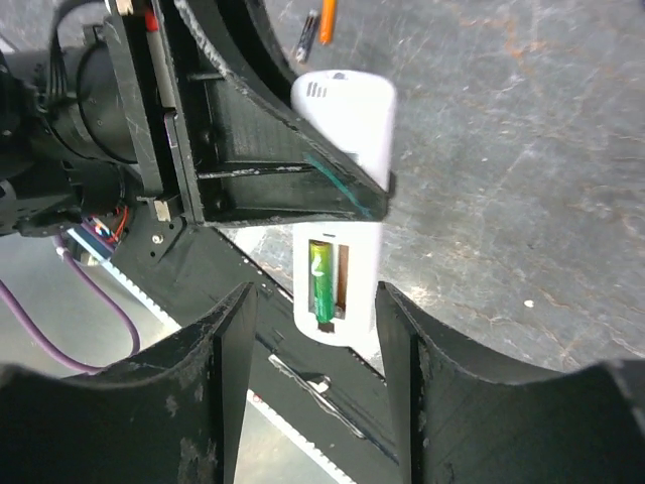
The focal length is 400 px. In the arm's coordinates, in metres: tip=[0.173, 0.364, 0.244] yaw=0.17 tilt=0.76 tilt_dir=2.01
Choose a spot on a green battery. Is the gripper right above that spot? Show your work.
Green battery: pixel (320, 251)
Where the gripper would land: (338, 264)
Offset right in the picture ≈ -0.008 m
Offset up in the picture ≈ 0.007 m
Picture right, in the arm's axes = (cos(yaw), sin(yaw)) = (cos(0.17), sin(0.17)) = (0.986, 0.169)
Picture up, in the arm's axes = (-sin(yaw), cos(yaw)) = (-0.169, 0.986)
Move = offset right × picture right + offset up × picture up = -0.008 × (0.986, 0.169) + 0.007 × (-0.169, 0.986) = (-0.009, 0.006) m
Goal = tip + move = (0.173, 0.364) + (-0.009, 0.006) = (0.164, 0.370) m
Distance to move = √((-0.009)² + 0.006²) = 0.011 m
Lined up (within 0.02 m)? 0.011 < 0.02, so yes
